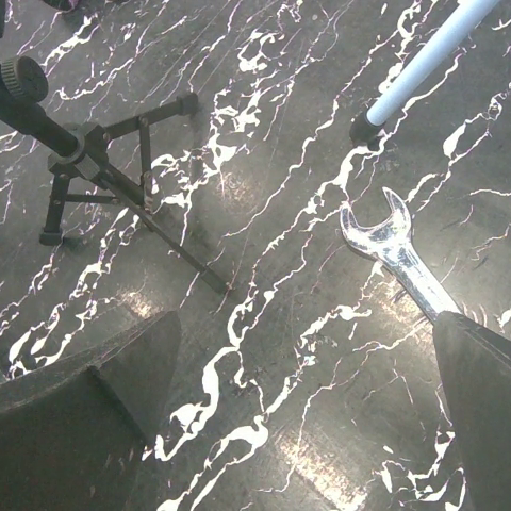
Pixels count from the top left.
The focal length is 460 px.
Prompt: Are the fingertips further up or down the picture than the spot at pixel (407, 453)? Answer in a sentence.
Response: In the picture, the fingertips appear further up.

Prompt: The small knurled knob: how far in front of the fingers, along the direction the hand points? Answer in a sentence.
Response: Measured along the approach axis, the fingertips are short of the small knurled knob by 13.0 centimetres.

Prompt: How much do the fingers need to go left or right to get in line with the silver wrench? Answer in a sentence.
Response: The TCP must translate sideways to align with the silver wrench, by 5.0 centimetres right.

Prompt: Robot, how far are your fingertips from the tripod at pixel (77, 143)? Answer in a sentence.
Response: Distance from the claw tips to the tripod at pixel (77, 143) is estimated at 21.7 centimetres.

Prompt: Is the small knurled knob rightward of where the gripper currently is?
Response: no

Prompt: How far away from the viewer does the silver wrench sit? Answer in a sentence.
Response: The camera sees the silver wrench at a depth of 30.7 centimetres.

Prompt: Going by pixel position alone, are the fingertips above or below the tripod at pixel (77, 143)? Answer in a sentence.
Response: In the image, the fingertips are below the tripod at pixel (77, 143).

